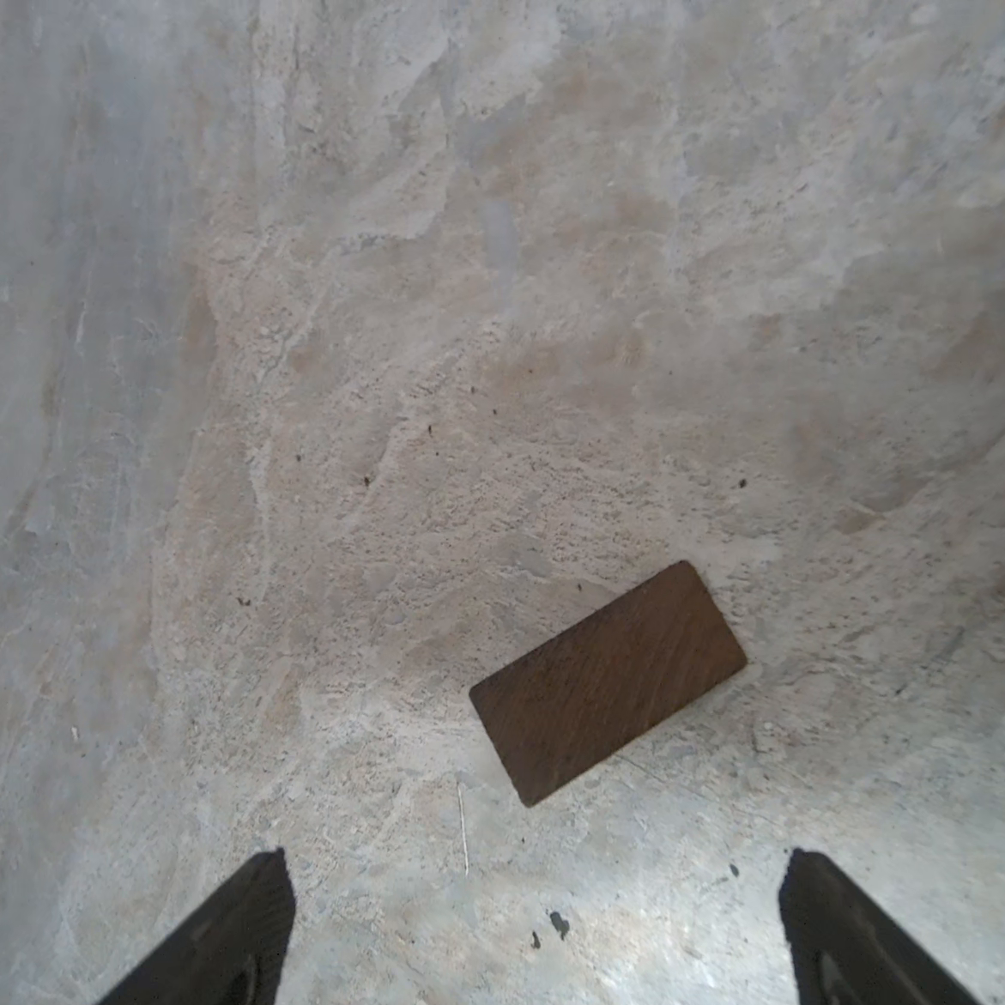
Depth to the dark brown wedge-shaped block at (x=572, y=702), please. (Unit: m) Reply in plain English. The estimated depth of the dark brown wedge-shaped block at (x=572, y=702) from the camera is 0.159 meters.
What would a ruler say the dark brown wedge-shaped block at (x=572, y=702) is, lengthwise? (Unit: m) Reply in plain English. The longest side of the dark brown wedge-shaped block at (x=572, y=702) is approximately 0.071 meters.
